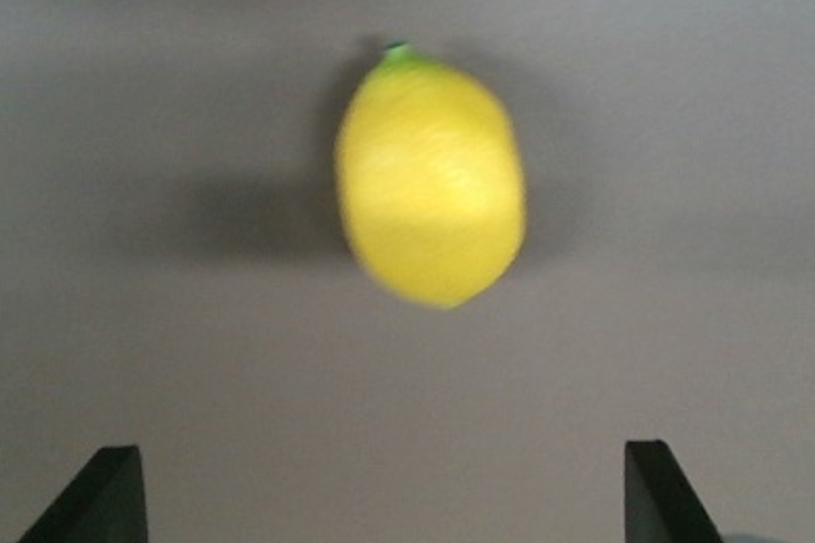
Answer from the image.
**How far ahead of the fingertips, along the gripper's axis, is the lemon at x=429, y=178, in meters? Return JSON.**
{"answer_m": 0.103}

